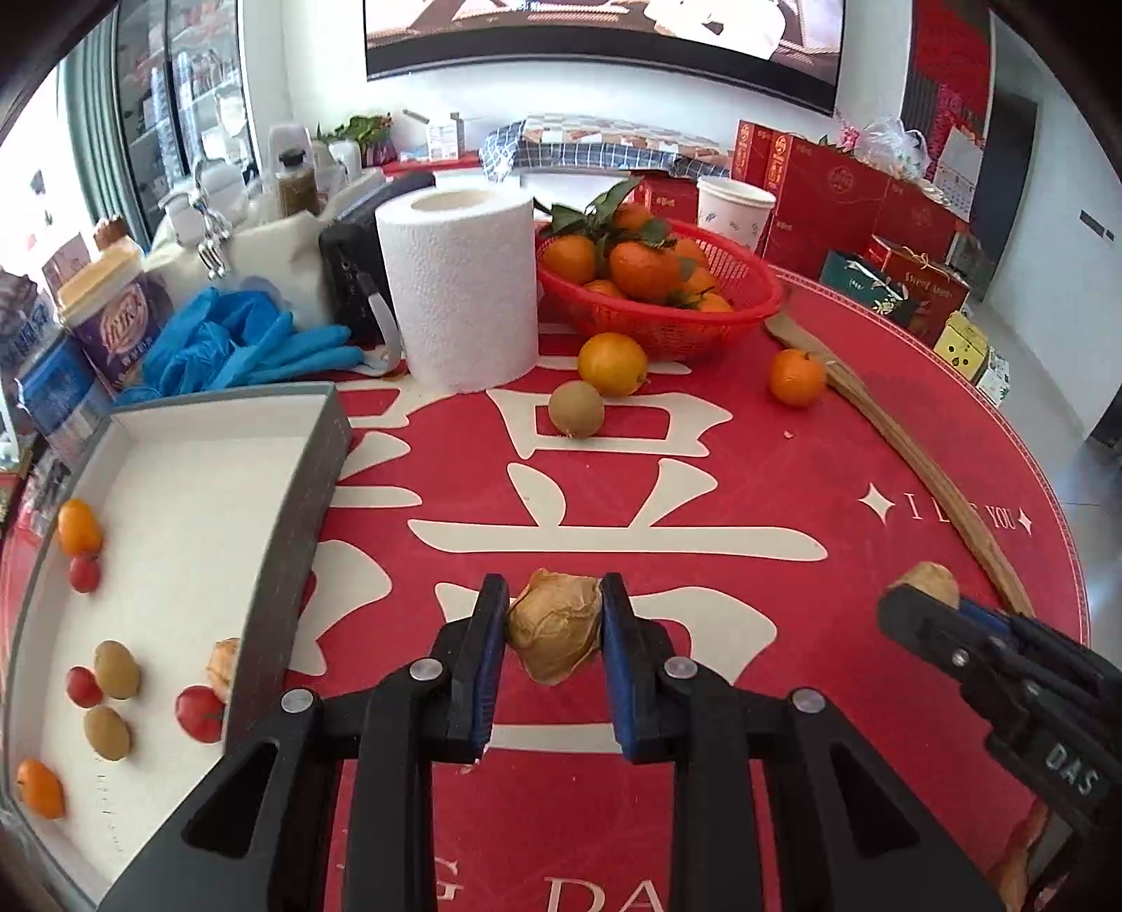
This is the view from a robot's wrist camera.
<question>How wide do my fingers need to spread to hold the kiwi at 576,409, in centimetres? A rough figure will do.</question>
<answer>3 cm</answer>
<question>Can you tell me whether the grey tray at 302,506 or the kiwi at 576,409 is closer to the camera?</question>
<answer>the grey tray</answer>
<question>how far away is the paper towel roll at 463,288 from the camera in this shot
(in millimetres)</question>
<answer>185 mm</answer>
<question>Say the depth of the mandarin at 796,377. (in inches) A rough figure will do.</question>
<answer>8 in</answer>
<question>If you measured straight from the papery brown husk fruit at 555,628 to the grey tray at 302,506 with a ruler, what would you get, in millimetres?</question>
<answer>119 mm</answer>
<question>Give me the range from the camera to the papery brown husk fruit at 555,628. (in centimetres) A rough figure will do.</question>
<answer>10 cm</answer>
